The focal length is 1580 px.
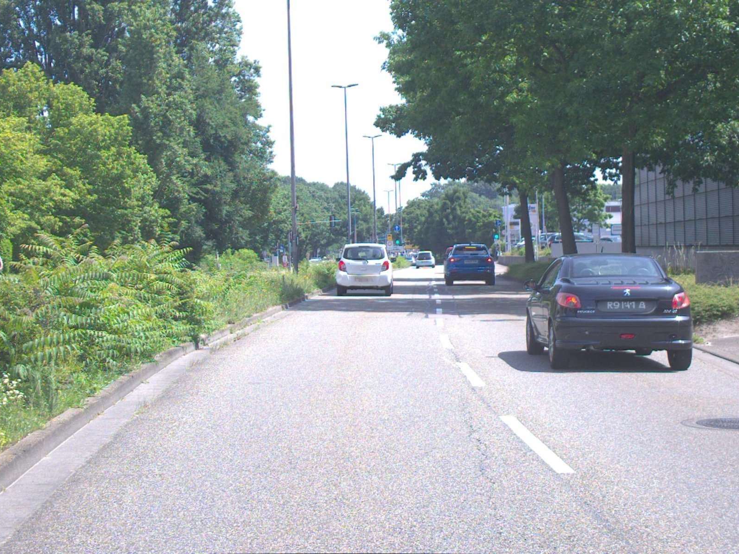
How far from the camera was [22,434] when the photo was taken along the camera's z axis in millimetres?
10653

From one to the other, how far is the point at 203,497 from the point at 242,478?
934 mm

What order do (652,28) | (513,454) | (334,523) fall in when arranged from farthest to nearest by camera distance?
(652,28)
(513,454)
(334,523)

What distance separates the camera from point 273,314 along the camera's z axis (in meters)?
31.9

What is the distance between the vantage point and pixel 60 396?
41.4ft

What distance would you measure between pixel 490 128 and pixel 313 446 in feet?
128

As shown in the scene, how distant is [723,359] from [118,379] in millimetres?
9058

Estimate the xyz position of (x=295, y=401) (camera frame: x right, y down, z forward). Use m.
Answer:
(-0.72, 1.20, 15.39)

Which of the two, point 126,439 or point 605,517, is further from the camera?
point 126,439

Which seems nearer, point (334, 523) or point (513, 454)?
point (334, 523)

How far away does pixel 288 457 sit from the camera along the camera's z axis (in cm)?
1137

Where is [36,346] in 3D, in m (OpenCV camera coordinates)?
(-2.78, 0.58, 13.16)

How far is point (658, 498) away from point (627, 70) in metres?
26.8

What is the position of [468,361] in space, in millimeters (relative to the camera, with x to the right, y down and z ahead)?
(1286, 1092, 20594)

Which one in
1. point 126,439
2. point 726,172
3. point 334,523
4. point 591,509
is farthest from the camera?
point 726,172

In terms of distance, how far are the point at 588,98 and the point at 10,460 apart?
28402 mm

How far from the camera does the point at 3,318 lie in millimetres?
13098

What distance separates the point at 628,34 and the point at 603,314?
1996cm

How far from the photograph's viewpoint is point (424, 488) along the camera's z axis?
33.0 feet

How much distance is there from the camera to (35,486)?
1001 centimetres

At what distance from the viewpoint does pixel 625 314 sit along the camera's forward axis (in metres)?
17.4

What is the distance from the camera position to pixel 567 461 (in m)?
11.3

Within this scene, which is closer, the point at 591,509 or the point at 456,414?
the point at 591,509
